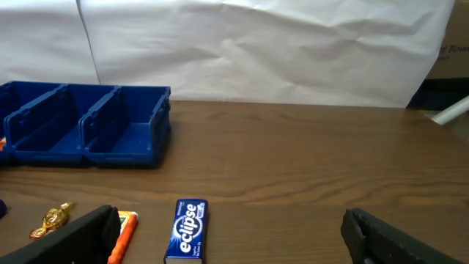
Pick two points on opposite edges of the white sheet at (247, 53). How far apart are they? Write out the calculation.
Physical size ≈ 79.9 cm
Opposite edges: (93, 53), (437, 53)
Size in the image = 437 - 93 = 344 px
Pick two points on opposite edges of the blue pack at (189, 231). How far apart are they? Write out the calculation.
Physical size ≈ 3.6 cm
Opposite edges: (172, 230), (205, 233)
Size in the image = √((205 - 172)² + (233 - 230)²) = 33 px
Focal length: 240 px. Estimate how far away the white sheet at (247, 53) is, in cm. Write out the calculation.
Depth = focal length × physical size / size in the image = 240 × 79.9 / 344 = 55.7 cm
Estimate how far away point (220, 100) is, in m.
0.61
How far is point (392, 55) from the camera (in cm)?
56.5
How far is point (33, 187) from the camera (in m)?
0.33
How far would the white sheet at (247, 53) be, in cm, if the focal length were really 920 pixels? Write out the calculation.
Depth = focal length × physical size / size in the image = 920 × 79.9 / 344 = 213.7 cm
